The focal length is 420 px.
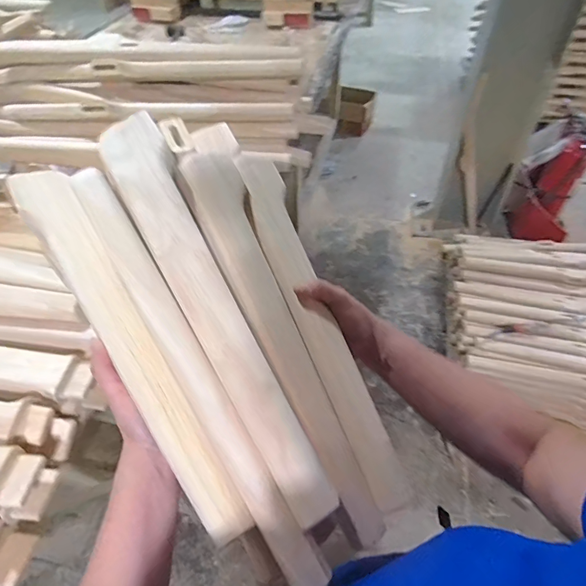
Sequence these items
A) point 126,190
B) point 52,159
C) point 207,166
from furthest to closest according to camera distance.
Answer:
point 52,159, point 207,166, point 126,190

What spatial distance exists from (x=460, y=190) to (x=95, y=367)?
214.1 cm

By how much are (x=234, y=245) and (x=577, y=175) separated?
82.60 inches

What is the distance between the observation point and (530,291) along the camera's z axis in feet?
5.116

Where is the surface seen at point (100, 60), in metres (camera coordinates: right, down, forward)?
(-0.388, -0.469, 0.841)

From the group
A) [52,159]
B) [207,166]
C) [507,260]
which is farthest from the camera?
[507,260]

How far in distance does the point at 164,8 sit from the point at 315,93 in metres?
1.182

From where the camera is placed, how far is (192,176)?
1.462 feet

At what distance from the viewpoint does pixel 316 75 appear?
1.799 metres

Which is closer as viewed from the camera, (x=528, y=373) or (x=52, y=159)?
(x=52, y=159)

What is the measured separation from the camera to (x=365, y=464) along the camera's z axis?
38.1cm

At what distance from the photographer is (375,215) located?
2.303m

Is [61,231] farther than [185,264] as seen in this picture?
Yes

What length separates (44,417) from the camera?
1.565 feet

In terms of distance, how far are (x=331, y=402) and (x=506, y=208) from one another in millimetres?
2123

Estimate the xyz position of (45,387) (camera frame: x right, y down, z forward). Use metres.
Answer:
(-0.293, 0.111, 0.494)

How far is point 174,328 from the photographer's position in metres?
0.364

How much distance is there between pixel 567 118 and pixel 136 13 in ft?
7.166

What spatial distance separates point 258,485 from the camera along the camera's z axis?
0.328m

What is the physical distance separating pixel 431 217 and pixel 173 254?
2.094 meters

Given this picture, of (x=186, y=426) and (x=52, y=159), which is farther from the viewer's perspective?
(x=52, y=159)

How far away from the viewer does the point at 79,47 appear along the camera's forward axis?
867 mm

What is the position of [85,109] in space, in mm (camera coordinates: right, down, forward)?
(-417, -368, 839)
